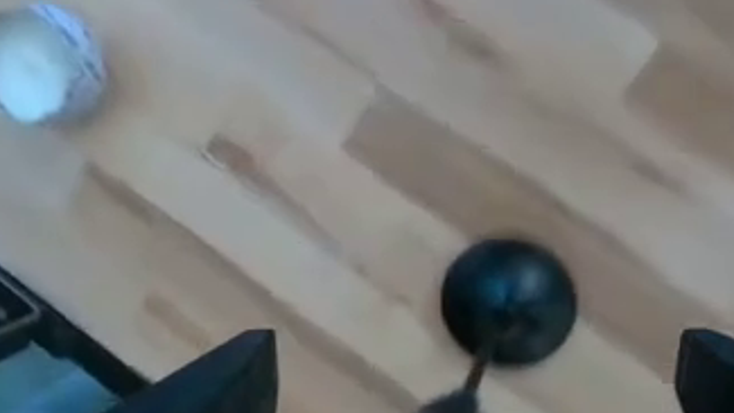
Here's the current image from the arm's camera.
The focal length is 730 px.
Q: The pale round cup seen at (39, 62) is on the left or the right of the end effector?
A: Left, as far as I can tell.
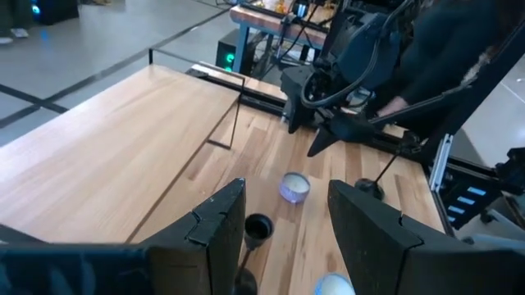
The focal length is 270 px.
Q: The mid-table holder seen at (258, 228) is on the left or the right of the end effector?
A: Left, as far as I can tell.
